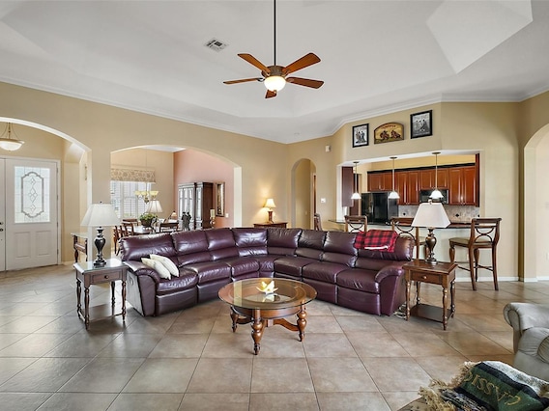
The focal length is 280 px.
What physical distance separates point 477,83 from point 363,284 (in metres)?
3.70

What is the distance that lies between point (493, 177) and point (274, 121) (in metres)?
4.39

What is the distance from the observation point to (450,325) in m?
3.32

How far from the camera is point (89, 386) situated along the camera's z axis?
2.18 metres

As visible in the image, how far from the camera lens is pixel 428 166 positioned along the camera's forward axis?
848 cm

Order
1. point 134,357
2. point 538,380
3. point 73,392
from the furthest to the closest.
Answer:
1. point 134,357
2. point 73,392
3. point 538,380

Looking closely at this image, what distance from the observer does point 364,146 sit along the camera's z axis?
6.13 meters

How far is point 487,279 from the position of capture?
16.9 feet

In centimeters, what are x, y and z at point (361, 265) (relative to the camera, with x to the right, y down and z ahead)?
(129, 89, 418)

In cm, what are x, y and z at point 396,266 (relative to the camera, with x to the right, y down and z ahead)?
(153, 77, 355)

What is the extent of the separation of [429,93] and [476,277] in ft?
10.7

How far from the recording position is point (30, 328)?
316 cm

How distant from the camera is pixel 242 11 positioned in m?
3.36

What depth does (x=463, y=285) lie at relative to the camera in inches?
196

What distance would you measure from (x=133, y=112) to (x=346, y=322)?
16.9 ft

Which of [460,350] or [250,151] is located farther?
[250,151]

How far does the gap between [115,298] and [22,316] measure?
1.03 metres

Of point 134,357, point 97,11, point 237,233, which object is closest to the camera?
point 134,357

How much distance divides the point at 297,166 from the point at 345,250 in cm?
473

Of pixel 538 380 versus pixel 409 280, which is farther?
pixel 409 280

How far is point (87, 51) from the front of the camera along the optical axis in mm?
3944

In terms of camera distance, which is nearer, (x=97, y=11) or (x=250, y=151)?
(x=97, y=11)

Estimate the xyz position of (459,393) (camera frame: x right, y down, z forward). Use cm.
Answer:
(87, 89, 135)
